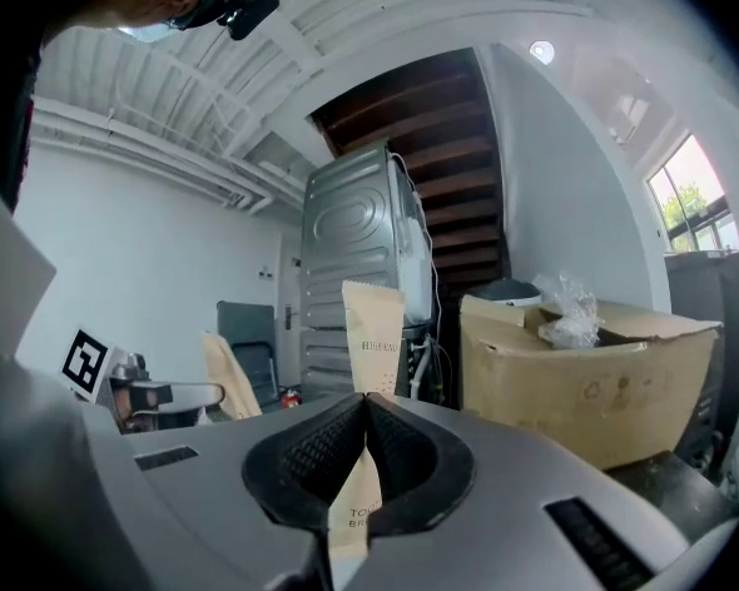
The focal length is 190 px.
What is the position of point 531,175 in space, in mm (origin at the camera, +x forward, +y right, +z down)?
(880, 1050, -785)

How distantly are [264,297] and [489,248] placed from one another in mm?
2605

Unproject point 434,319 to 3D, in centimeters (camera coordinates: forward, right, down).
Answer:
(84.6, 29.9, 11.3)

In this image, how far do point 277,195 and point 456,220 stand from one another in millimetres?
1871

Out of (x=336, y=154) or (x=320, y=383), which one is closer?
(x=320, y=383)

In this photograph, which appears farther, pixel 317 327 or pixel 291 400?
pixel 291 400

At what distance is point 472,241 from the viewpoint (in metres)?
1.704

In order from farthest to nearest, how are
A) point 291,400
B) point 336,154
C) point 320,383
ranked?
point 336,154, point 291,400, point 320,383

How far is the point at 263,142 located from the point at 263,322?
1815 mm

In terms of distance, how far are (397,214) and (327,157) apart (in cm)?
130.4

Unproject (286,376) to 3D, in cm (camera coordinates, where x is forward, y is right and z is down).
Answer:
(215.9, -104.5, 100.8)

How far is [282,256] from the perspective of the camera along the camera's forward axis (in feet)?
7.798

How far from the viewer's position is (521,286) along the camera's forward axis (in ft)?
3.100

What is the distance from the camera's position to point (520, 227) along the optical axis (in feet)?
4.442

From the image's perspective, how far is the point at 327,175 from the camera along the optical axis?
0.844 m

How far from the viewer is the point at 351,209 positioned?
2.468 feet

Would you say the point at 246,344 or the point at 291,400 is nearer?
the point at 291,400

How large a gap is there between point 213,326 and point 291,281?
1.153m

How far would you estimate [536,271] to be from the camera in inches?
45.37

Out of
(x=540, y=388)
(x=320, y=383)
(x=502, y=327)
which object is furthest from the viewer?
(x=320, y=383)

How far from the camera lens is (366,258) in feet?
2.282

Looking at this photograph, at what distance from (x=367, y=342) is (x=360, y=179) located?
32.65 inches

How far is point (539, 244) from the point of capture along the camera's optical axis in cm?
104.2
